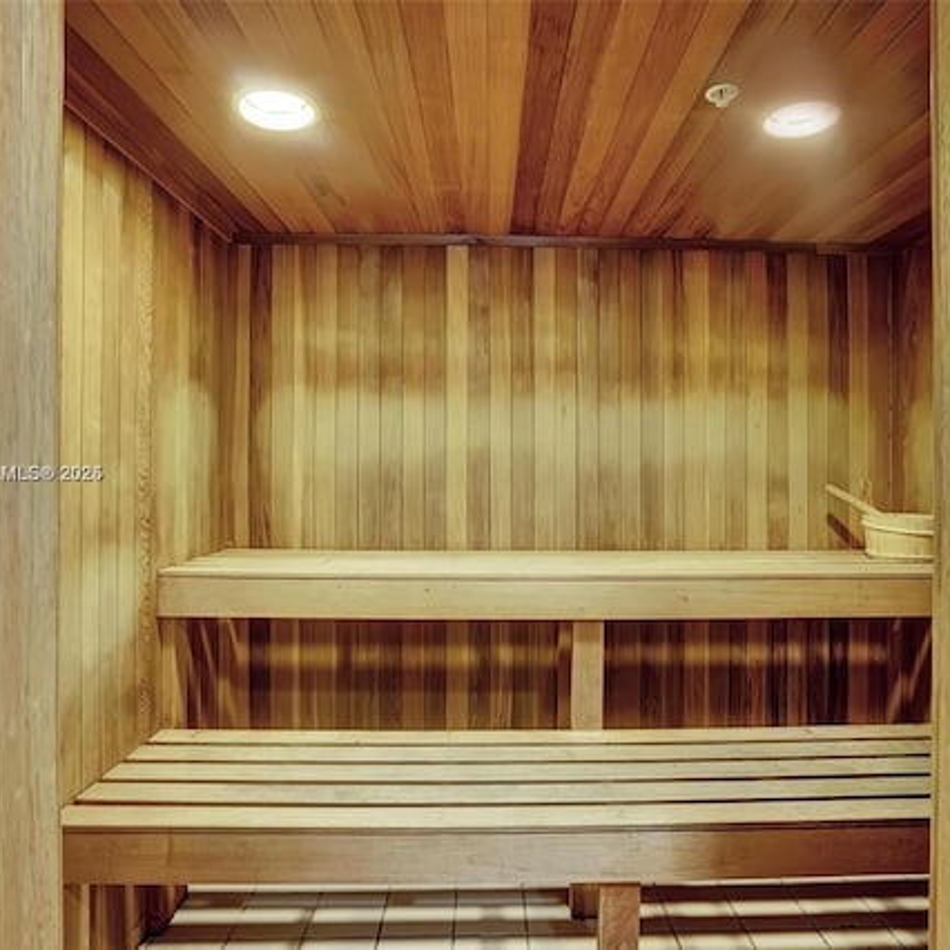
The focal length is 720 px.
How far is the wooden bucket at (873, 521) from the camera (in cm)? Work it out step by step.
Opposite edges: (825, 489), (935, 522)
Real span ≈ 37.4 cm
Span in the image = √((935 − 825)² + (522 − 489)²) = 115 px
Distance = focal length × real span / span in the image = 720 × 37.4 / 115 = 234.2 cm
